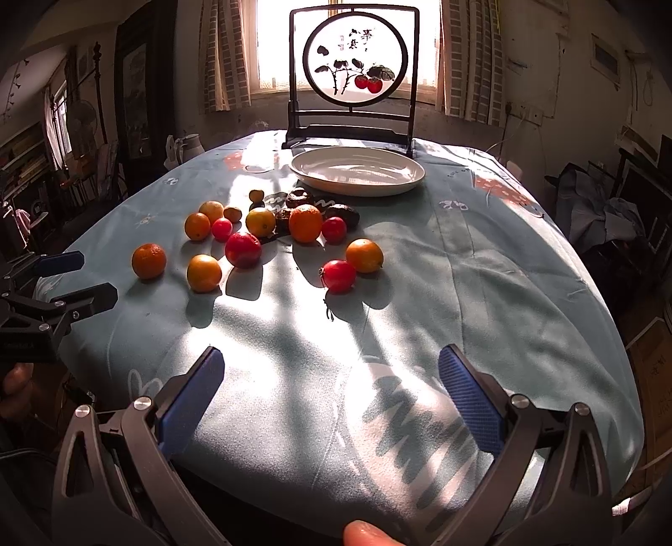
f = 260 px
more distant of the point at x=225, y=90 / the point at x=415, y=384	the point at x=225, y=90
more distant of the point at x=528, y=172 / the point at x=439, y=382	the point at x=528, y=172
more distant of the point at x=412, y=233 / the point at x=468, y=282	the point at x=412, y=233
